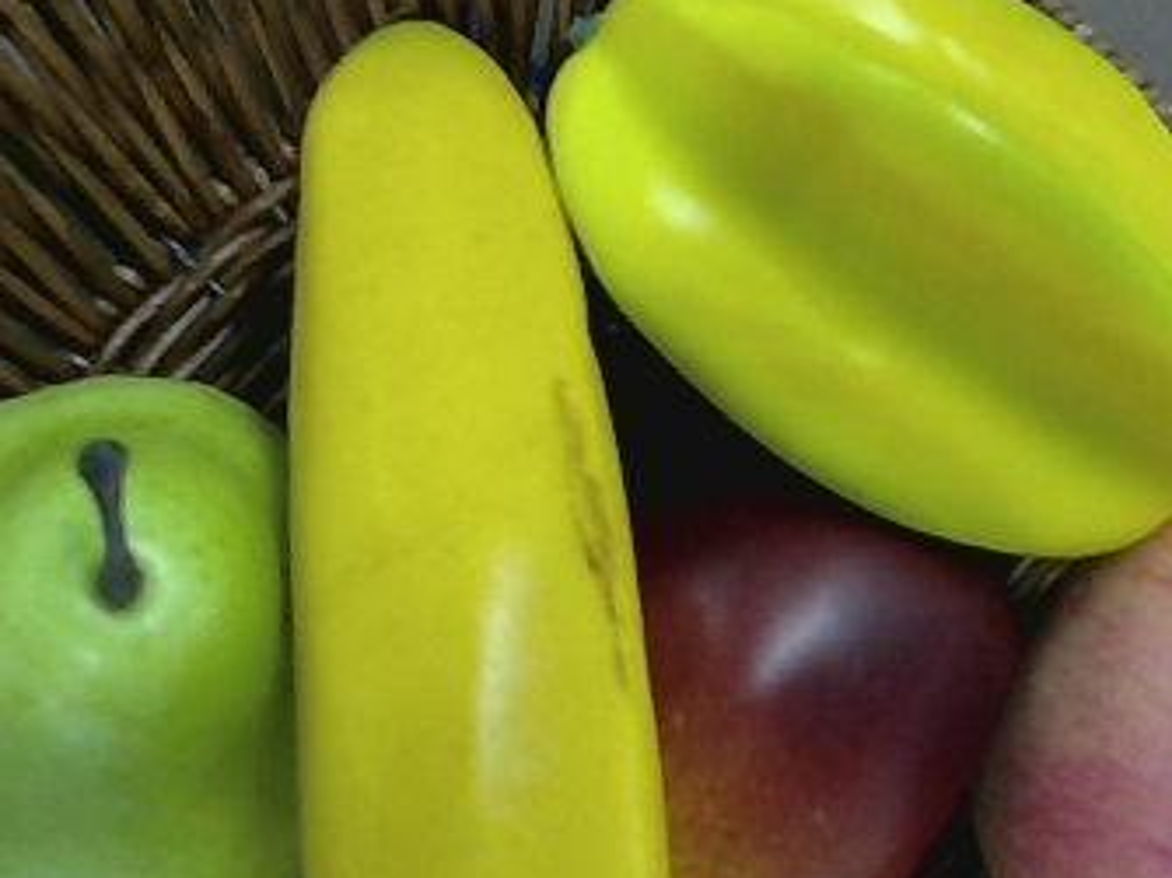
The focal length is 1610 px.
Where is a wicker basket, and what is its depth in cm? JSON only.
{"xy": [40, 197], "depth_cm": 23.3}
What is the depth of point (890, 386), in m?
0.195
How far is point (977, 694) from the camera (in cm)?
20.5
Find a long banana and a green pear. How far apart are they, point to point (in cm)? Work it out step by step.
Long banana: at (484, 827), depth ≈ 15.9 cm
Green pear: at (57, 687), depth ≈ 17.6 cm
Offset in the image plane ≈ 4.8 cm
Depth offset = 17.6 - 15.9 = 1.7 cm
Distance = sqrt(offset in the image plane^2 + depth offset^2) = sqrt(4.8^2 + 1.7^2) = 5.1 cm
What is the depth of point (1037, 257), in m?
0.189
